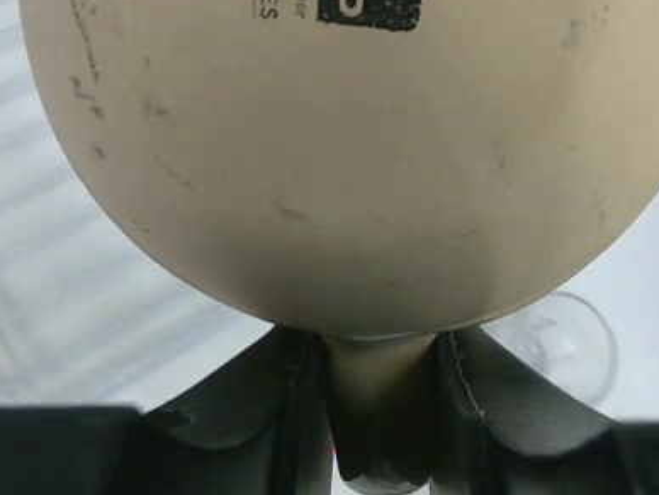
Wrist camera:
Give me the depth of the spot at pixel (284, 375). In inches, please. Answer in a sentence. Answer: From where the picture was taken, the spot at pixel (284, 375) is about 3.6in away.
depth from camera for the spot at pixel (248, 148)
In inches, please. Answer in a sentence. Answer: The image puts the spot at pixel (248, 148) at a depth of 2.8in.
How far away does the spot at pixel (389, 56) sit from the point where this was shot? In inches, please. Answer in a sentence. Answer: Judging by eye, the spot at pixel (389, 56) is 2.6in from the camera.
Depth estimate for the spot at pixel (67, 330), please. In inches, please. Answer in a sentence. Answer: The spot at pixel (67, 330) appears at a camera distance of 14.5in.
